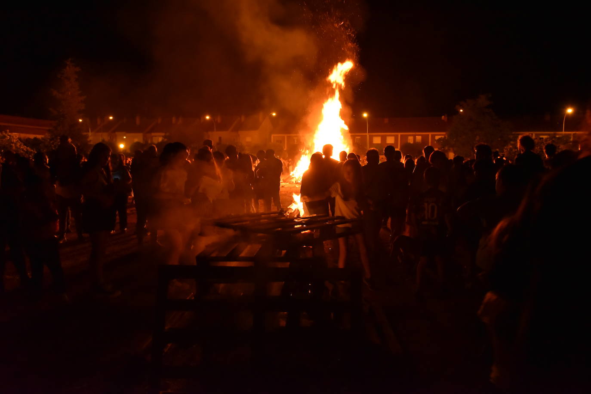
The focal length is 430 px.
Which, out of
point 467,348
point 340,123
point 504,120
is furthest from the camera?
point 504,120

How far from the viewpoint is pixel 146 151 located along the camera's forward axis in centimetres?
958

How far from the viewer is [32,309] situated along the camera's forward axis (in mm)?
5406

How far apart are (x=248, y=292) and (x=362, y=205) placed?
2.54 meters

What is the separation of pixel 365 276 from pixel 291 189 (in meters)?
16.2

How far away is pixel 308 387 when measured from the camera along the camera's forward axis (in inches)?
137

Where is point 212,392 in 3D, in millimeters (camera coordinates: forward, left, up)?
(3408, 657, -1542)

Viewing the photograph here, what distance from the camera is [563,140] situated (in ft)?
128

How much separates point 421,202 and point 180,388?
4088 mm

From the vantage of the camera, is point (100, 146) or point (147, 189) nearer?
point (100, 146)

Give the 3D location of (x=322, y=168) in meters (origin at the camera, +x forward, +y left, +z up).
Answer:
(7.17, -0.45, 0.48)

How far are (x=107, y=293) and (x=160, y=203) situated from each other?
140 centimetres

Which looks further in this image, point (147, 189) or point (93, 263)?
point (147, 189)

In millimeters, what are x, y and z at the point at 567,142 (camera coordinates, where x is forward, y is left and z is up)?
(36969, -23262, 4715)

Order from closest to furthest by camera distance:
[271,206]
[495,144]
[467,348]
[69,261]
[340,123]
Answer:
[467,348]
[69,261]
[271,206]
[340,123]
[495,144]

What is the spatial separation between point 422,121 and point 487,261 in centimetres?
6676

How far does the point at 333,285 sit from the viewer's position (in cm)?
601

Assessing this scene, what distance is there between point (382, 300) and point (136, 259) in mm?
4661

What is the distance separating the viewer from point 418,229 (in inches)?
244

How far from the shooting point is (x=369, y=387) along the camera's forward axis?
137 inches

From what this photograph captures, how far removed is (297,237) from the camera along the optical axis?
455 centimetres

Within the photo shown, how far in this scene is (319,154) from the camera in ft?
23.9

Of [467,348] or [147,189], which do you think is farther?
[147,189]
